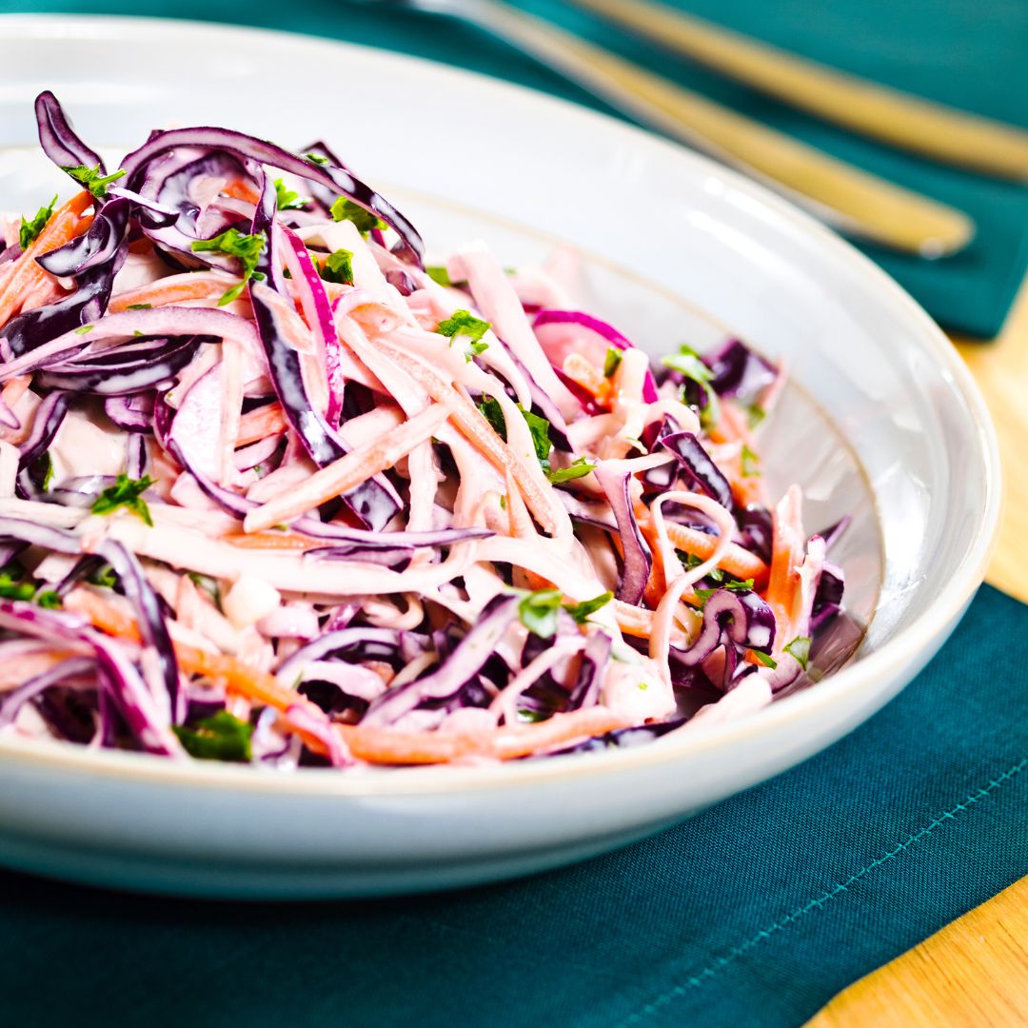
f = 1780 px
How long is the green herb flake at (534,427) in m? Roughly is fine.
~0.02 m.
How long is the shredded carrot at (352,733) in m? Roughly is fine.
~0.09 m.
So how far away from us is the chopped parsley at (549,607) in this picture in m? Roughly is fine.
~0.29 m.
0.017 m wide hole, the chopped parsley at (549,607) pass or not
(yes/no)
Yes.
